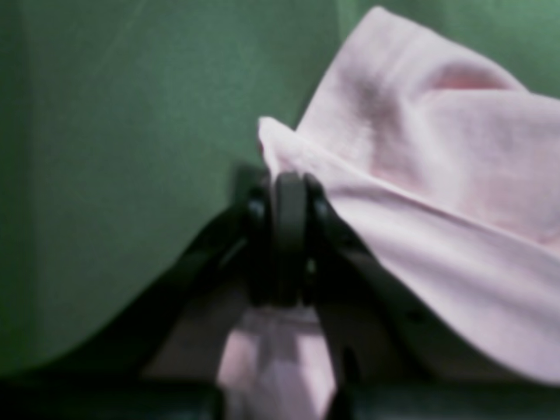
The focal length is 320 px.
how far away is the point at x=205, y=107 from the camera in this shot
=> 14.3cm.
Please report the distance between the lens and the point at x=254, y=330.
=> 11.4cm.
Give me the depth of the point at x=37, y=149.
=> 13.9cm.
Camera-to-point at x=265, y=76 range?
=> 14.6cm.
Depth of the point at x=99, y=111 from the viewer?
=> 14.2cm.
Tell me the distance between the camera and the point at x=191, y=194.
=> 13.4cm.
